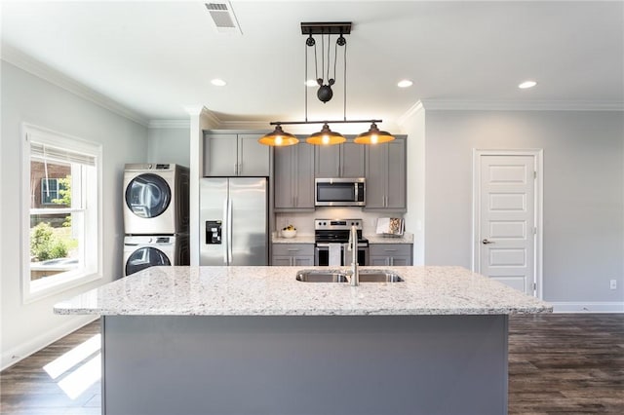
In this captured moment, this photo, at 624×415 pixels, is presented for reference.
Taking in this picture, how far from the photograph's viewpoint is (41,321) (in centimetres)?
284

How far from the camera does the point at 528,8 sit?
1929 millimetres

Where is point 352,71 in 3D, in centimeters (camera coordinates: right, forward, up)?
(37, 282, 124)

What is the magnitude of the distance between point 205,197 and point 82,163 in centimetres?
133

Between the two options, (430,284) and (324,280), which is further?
(324,280)

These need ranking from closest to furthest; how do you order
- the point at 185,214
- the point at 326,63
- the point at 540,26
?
the point at 540,26 → the point at 326,63 → the point at 185,214

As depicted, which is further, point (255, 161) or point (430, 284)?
point (255, 161)

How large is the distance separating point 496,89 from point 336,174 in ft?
6.77

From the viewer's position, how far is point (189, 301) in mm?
1461

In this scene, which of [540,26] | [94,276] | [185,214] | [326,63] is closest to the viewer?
[540,26]

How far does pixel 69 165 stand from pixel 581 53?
4.87 m

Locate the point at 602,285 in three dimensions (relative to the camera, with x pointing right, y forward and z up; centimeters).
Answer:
(350, 374, -95)

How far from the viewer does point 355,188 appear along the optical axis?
13.9ft

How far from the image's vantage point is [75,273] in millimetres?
3406

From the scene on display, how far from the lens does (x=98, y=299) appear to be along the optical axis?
4.86ft

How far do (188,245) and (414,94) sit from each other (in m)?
3.44

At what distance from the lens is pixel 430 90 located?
3268 mm

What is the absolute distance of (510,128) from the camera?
3668 mm

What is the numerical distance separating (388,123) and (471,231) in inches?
75.7

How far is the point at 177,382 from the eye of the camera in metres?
1.58

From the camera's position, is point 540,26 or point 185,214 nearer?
point 540,26

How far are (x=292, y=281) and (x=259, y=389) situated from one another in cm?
59

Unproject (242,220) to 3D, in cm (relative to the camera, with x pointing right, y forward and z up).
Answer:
(-87, 387, -16)
